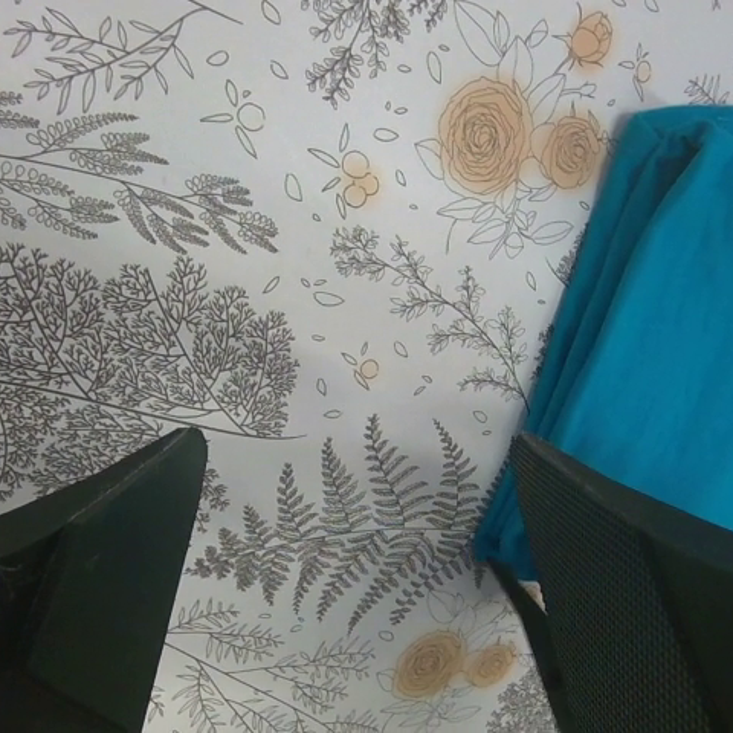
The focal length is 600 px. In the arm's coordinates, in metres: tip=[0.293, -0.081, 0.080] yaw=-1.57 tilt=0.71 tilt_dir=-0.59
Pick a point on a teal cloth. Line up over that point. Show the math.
Teal cloth: at (701, 359)
Where the gripper would land: (271, 371)
Offset right in the image: about 0.195 m
Offset up in the image: about -0.012 m
Image right, in the arm's axes = (cos(yaw), sin(yaw)) = (cos(-1.57), sin(-1.57)) = (0.001, -1.000)
Image up, in the arm's axes = (-sin(yaw), cos(yaw)) = (1.000, 0.001)
Move = offset right * image right + offset up * image up = 0.195 * (0.001, -1.000) + (-0.012) * (1.000, 0.001) = (-0.012, -0.195) m
Goal = tip + move = (0.293, -0.081) + (-0.012, -0.195) = (0.281, -0.276) m
Distance to move = sqrt((-0.012)^2 + (-0.195)^2) = 0.195 m
Lined up already (within 0.02 m)? 0.195 >= 0.02, so no
